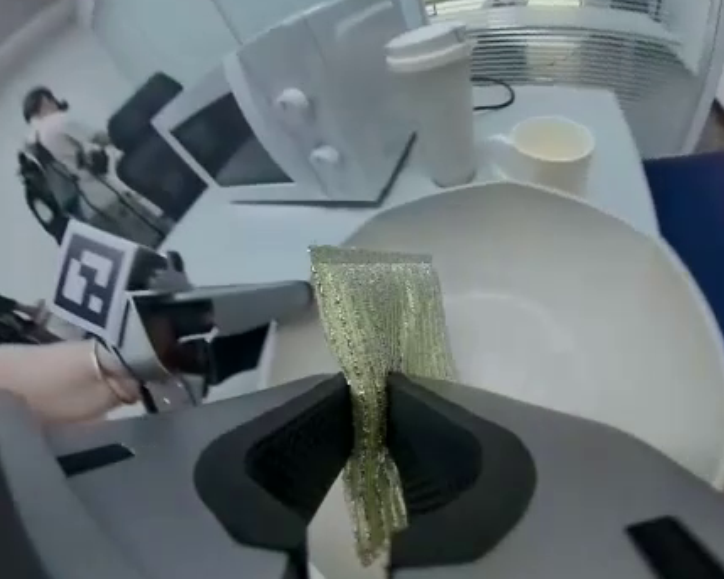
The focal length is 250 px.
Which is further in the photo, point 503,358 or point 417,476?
point 503,358

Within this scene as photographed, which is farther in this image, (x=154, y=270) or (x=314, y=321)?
(x=314, y=321)

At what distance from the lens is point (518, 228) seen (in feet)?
0.662

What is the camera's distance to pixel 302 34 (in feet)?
0.537

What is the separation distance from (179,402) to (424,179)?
0.374 metres

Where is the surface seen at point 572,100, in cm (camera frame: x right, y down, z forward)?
(37.9, -32.1, 29.4)

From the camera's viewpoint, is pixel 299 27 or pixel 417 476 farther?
pixel 299 27

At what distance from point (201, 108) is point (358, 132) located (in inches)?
9.49

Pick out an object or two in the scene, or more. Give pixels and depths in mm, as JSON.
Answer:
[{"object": "scrubber", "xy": [370, 304], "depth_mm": 112}]

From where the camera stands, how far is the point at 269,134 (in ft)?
0.868

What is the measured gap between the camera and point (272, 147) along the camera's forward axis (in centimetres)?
28.4

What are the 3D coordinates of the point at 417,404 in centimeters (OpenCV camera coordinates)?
(1.8, 3.9, 8.4)

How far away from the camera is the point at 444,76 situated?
0.184 meters

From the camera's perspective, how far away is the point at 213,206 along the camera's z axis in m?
0.579

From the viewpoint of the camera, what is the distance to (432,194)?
208 mm

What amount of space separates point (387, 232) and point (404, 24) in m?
0.341

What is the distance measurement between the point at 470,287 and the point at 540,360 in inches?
3.60

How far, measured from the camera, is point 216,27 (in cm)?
92.6
